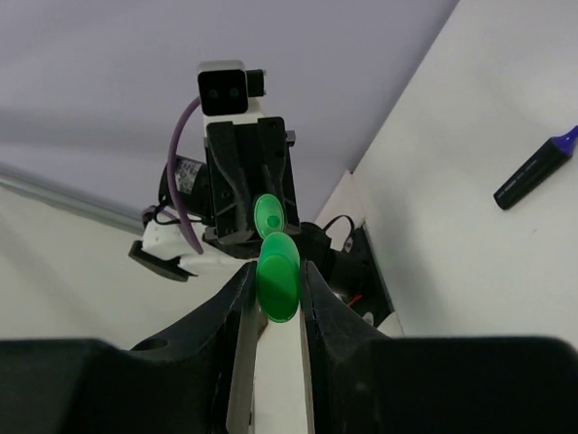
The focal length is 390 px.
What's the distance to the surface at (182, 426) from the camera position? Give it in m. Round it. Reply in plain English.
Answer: From the viewpoint of this photo, the surface at (182, 426) is 0.06 metres away.
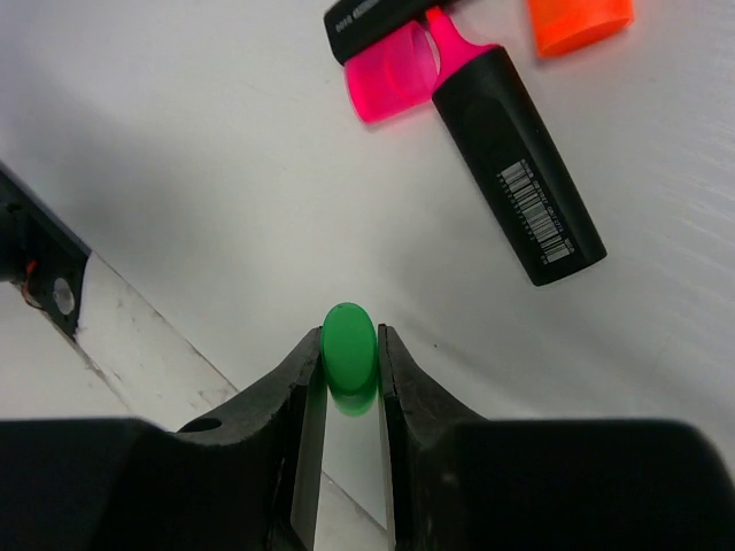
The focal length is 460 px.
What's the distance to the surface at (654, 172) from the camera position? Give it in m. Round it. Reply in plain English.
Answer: From the viewpoint of this photo, the surface at (654, 172) is 0.13 metres away.
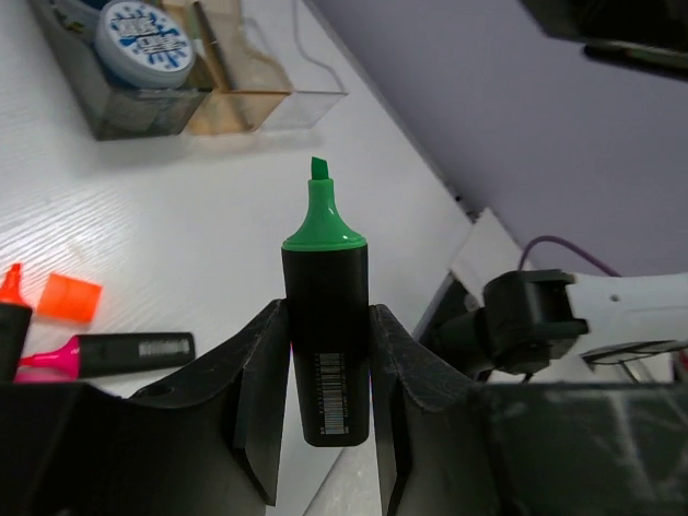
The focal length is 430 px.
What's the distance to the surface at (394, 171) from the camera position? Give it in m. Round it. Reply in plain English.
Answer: From the viewpoint of this photo, the surface at (394, 171) is 0.57 metres away.
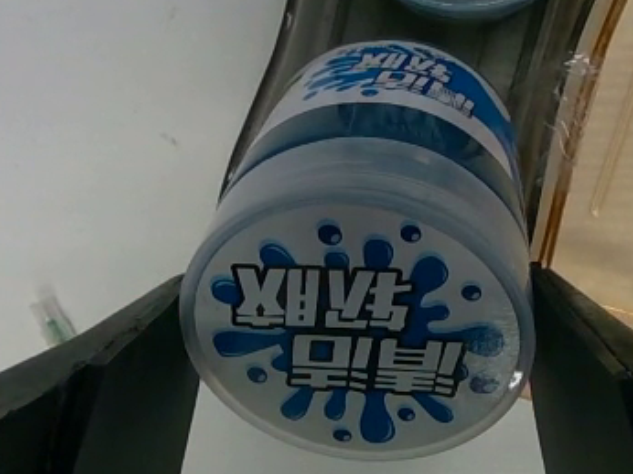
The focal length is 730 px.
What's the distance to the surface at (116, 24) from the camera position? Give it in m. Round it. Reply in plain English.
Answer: From the viewpoint of this photo, the surface at (116, 24) is 0.24 metres away.
